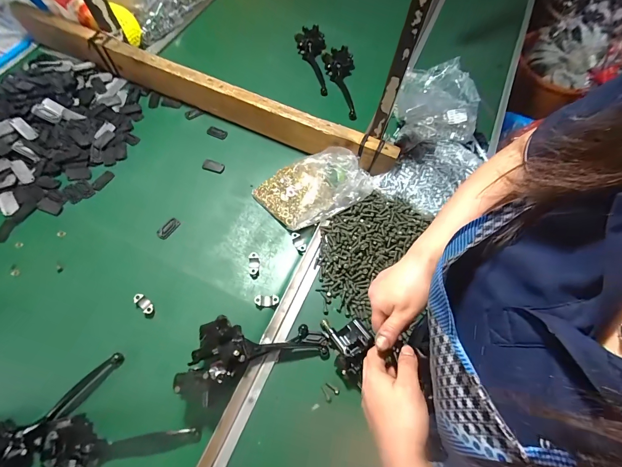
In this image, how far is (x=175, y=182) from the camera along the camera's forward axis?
67.2 cm

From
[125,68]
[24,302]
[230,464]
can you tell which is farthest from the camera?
[125,68]

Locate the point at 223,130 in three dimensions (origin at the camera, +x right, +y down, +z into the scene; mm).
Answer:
(-210, -248, 723)

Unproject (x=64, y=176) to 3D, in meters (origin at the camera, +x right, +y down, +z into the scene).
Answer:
(-0.532, -0.123, 0.650)

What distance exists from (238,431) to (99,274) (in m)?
0.386

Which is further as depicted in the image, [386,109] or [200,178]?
[200,178]

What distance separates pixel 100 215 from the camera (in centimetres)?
60.9

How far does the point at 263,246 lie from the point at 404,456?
16.77 inches

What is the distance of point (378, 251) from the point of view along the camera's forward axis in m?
0.597

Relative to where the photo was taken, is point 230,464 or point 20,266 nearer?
point 230,464

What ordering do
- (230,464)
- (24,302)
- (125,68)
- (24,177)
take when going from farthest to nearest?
(125,68) > (24,177) > (24,302) > (230,464)

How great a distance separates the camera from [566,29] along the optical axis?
1544 millimetres

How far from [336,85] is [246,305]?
2.088ft

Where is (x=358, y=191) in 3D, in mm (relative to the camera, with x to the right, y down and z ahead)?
(101, -88, 640)

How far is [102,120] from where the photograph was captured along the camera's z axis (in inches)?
27.57

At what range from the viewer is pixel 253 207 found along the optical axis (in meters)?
0.652

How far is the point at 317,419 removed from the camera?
0.502 m

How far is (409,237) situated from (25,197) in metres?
0.792

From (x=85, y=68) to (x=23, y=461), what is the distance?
0.825m

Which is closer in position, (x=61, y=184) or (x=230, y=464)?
(x=230, y=464)

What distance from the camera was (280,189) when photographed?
635 millimetres

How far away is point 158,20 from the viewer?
84.8cm

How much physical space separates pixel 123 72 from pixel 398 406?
92.1cm
